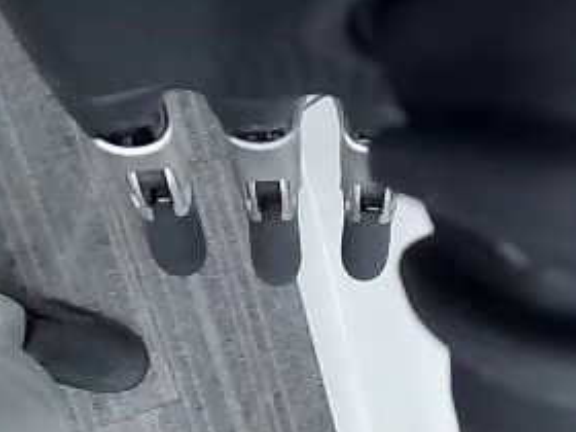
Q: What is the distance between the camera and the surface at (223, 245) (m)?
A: 0.619 metres
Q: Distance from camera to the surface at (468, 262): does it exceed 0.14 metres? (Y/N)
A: N
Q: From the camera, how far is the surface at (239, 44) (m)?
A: 0.084 metres
